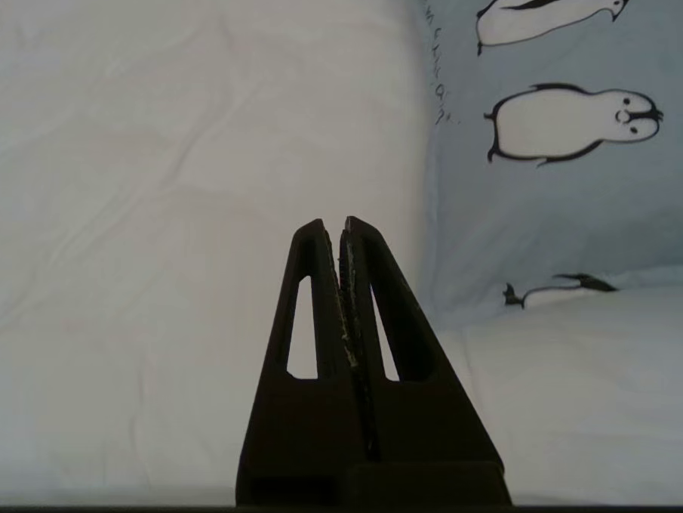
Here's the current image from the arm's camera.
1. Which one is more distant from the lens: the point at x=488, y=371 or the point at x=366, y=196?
The point at x=366, y=196.
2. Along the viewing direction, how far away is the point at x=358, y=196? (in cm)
52.1 centimeters.
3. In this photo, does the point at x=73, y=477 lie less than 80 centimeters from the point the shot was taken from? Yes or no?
Yes.
